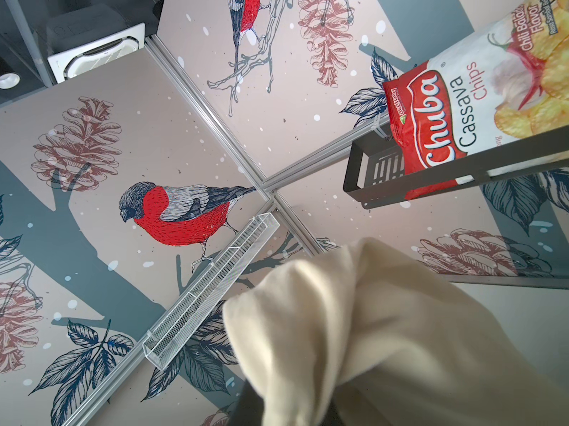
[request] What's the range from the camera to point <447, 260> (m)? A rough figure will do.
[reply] 0.61 meters
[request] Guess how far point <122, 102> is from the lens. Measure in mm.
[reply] 652 millimeters
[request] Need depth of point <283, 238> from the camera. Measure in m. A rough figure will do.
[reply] 0.88 meters
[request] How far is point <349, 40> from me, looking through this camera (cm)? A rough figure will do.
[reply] 44 centimeters
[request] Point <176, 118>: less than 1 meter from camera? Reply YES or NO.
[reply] YES
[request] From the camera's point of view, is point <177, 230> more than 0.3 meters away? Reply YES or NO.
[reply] YES
